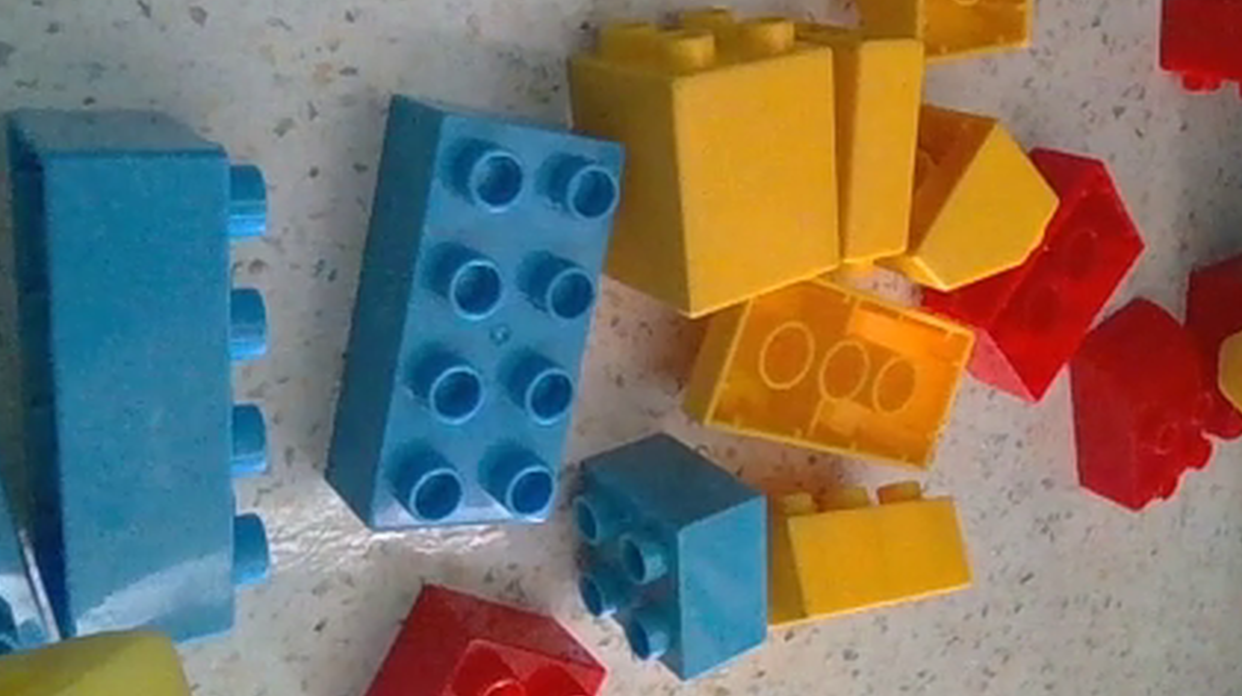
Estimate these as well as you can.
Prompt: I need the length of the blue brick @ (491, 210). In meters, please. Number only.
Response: 0.062

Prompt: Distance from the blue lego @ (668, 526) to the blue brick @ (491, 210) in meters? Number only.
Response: 0.064

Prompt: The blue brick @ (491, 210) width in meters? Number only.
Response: 0.036

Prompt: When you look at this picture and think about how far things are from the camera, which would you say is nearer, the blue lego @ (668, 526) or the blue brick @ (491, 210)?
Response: blue brick

